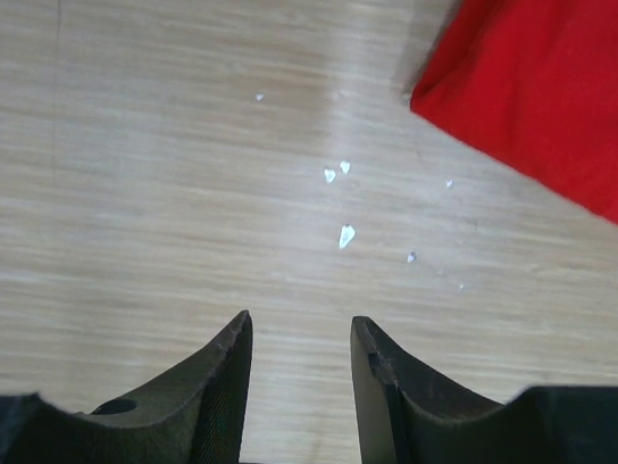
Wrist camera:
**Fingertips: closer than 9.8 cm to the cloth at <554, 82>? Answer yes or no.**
no

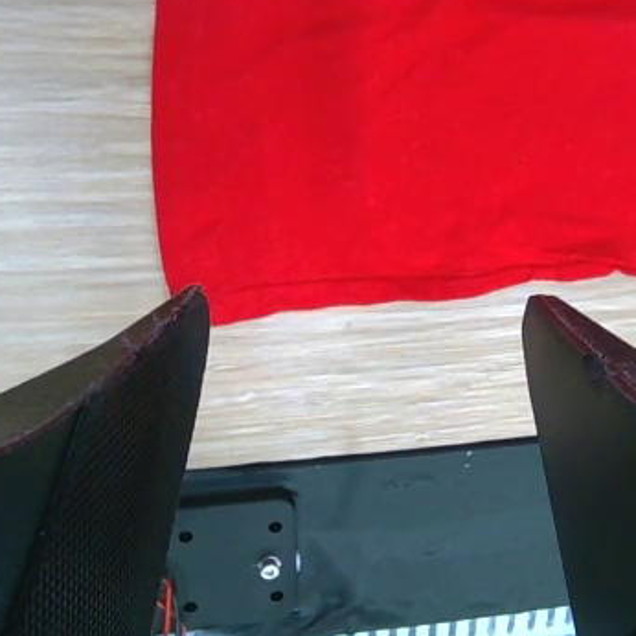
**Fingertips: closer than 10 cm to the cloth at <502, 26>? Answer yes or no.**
no

